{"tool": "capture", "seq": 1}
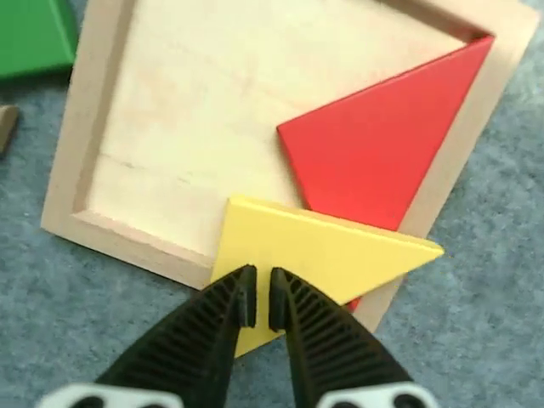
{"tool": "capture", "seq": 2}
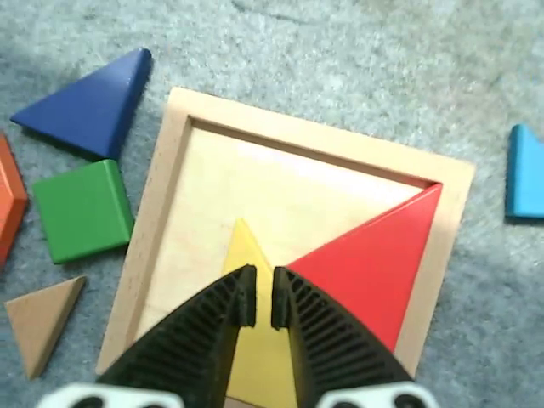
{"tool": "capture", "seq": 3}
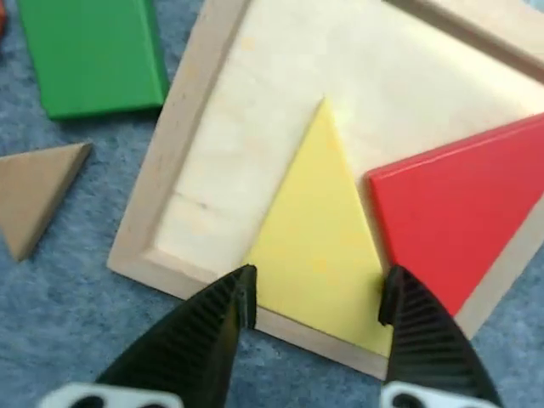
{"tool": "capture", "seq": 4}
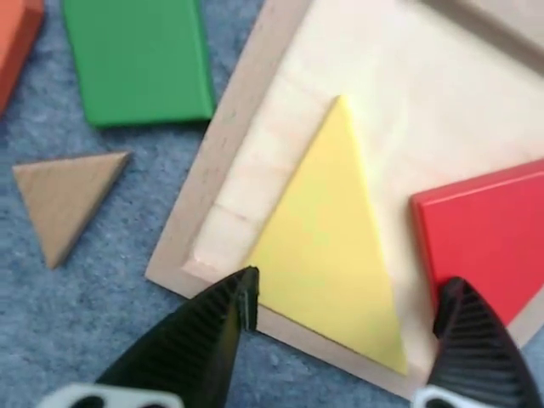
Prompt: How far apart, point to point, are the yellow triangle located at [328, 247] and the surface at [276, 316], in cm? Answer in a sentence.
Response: The distance of the yellow triangle located at [328, 247] from the surface at [276, 316] is about 3.0 cm.

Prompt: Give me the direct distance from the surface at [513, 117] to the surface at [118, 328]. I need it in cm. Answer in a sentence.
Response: The distance of the surface at [513, 117] from the surface at [118, 328] is about 14.6 cm.

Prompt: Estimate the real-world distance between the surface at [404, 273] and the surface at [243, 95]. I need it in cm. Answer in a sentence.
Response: The distance from the surface at [404, 273] to the surface at [243, 95] is 7.6 cm.

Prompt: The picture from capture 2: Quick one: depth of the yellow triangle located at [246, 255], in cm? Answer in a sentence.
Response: The yellow triangle located at [246, 255] is at a depth of 15.5 cm.

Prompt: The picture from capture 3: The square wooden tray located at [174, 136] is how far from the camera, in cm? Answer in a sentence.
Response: The camera's distance to the square wooden tray located at [174, 136] comes out to 11.0 cm.

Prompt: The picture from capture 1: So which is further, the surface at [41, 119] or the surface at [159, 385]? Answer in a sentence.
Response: Given the surface at [41, 119] and the surface at [159, 385], the farther one from the lens is the surface at [41, 119].

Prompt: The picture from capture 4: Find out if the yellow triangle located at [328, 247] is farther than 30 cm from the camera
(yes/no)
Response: No.

